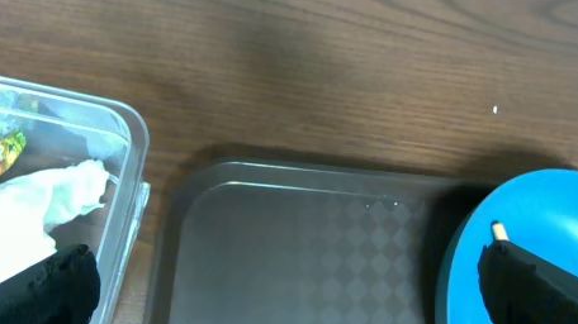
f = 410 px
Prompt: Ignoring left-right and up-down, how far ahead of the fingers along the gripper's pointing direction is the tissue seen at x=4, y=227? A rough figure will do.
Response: The tissue seen at x=4, y=227: 4 in.

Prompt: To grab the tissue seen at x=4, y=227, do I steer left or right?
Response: Left!

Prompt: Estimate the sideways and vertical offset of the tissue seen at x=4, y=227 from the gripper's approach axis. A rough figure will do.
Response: Go 6 in left and 3 in down.

